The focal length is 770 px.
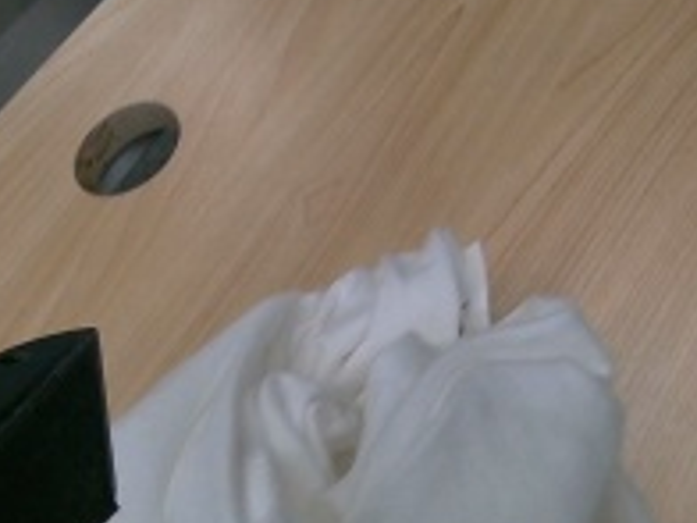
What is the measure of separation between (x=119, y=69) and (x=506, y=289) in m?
0.216

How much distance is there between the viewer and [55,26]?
146.7 centimetres

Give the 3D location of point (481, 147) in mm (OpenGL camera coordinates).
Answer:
(47, 39, -272)

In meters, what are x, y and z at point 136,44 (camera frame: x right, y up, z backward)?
(-0.097, 0.099, -0.364)

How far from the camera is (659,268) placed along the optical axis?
0.746ft

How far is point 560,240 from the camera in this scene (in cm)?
24.3

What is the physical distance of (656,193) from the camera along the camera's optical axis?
24.1 centimetres

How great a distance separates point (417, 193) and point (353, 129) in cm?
4.2

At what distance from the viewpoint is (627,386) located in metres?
0.212

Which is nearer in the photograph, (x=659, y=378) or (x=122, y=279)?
(x=659, y=378)

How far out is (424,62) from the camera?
0.993ft

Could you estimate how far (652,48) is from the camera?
27.3cm

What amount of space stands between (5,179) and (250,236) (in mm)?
131

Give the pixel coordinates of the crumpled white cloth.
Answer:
(400,510)

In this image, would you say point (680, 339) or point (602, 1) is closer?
point (680, 339)

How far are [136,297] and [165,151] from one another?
0.069 metres

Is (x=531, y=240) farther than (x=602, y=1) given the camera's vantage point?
No

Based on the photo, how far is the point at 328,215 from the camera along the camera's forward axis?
27.7 cm
